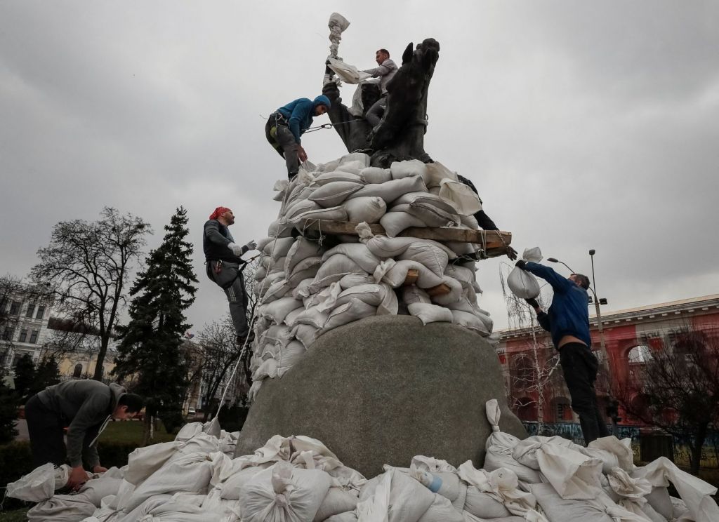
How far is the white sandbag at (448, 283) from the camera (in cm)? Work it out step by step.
Opposite edges: (455, 279), (440, 304)
Physical size: about 24.5 cm
Size in the image = sqrt((455 - 440)^2 + (304 - 279)^2) = 29 px
Focal length: about 420 px
Depth = focal length * physical size / size in the image = 420 * 24.5 / 29 = 354.8 cm
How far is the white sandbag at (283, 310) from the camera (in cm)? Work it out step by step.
Opposite edges: (266, 319), (293, 297)
Physical size: about 30.1 cm
Size in the image = sqrt((293 - 266)^2 + (319 - 297)^2) = 35 px
Depth = focal length * physical size / size in the image = 420 * 30.1 / 35 = 361.2 cm
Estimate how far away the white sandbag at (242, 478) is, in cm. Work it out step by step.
Opposite edges: (220, 496), (269, 465)
Physical size: about 32.3 cm
Size in the image = sqrt((269 - 220)^2 + (496 - 465)^2) = 58 px
Depth = focal length * physical size / size in the image = 420 * 32.3 / 58 = 233.9 cm
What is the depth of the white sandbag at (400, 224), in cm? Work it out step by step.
Opposite edges: (386, 235), (423, 222)
Physical size: about 32.6 cm
Size in the image = sqrt((423 - 386)^2 + (235 - 222)^2) = 39 px
Depth = focal length * physical size / size in the image = 420 * 32.6 / 39 = 351.1 cm
